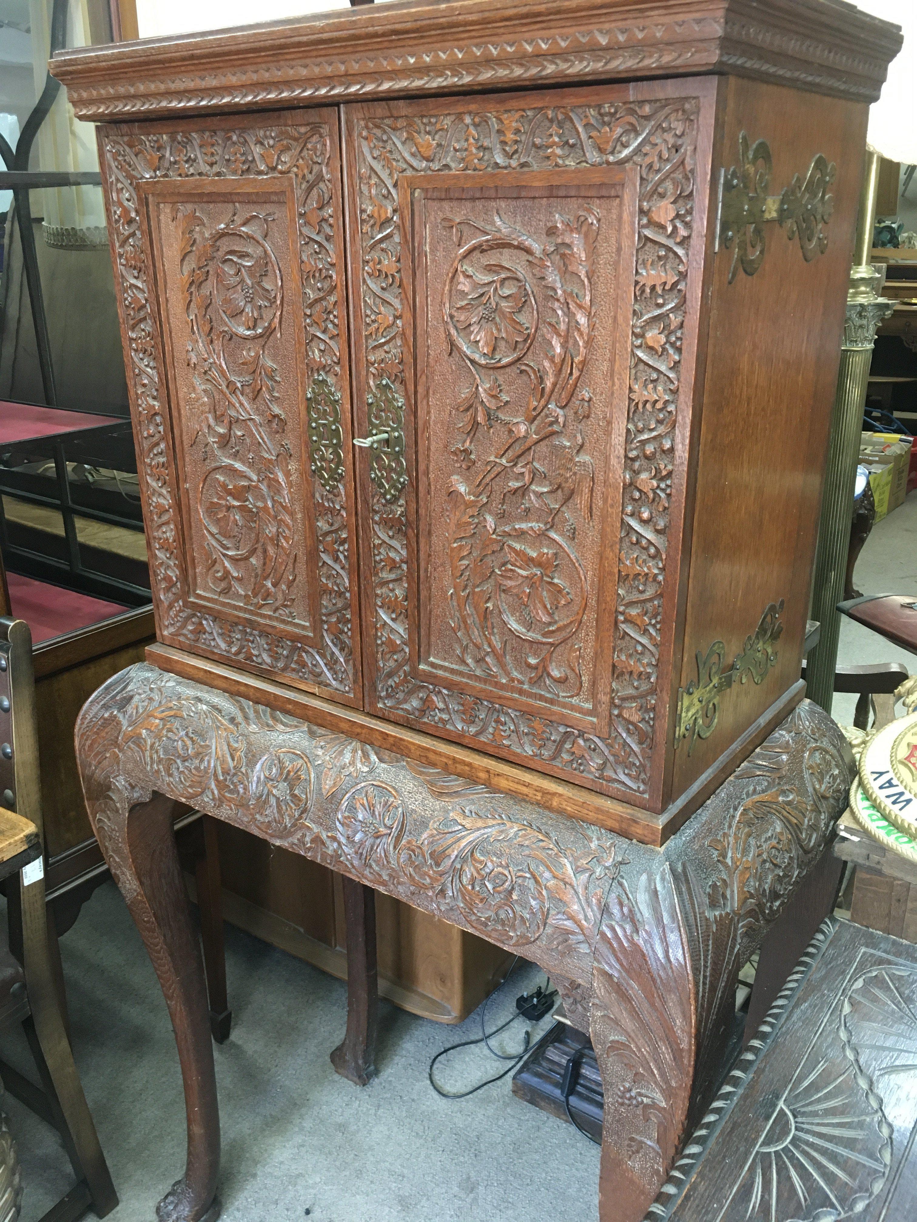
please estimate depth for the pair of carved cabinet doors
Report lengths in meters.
1.54
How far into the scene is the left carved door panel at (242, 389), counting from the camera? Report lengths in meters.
1.73
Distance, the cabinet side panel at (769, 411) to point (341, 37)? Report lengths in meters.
0.55
